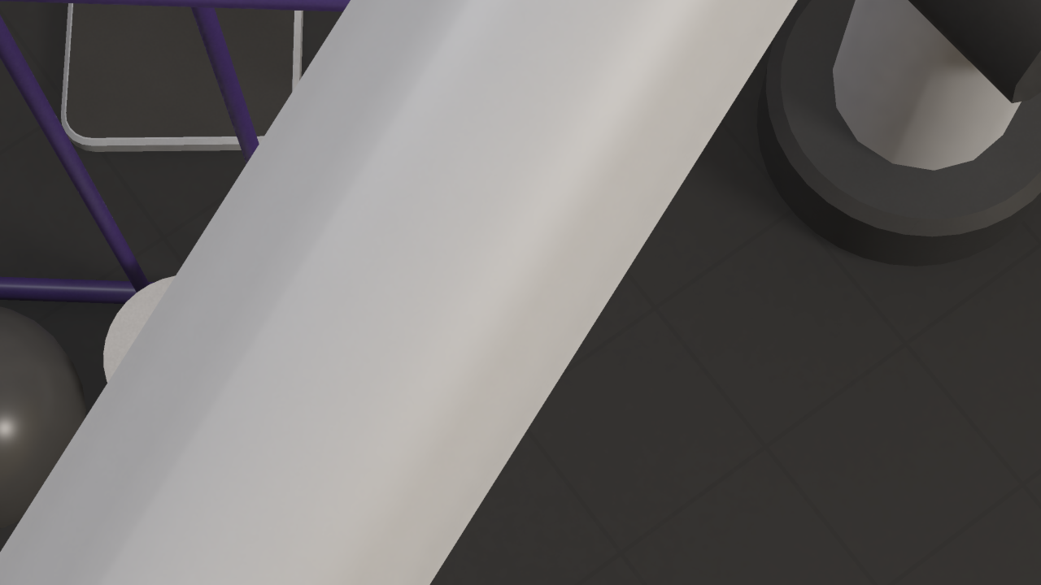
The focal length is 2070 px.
Work out how far the point at x=976, y=31 is from the camera's viewpoint. Use centimeters. 49.5
Report the depth value at the point at x=178, y=59. Use centimeters. 65.7
From the camera's point of view, how much farther is the point at x=28, y=338 than the point at x=483, y=367 in centimeters? 30.0
For this image, determine the depth of the point at x=54, y=418. Use centimeters. 57.8
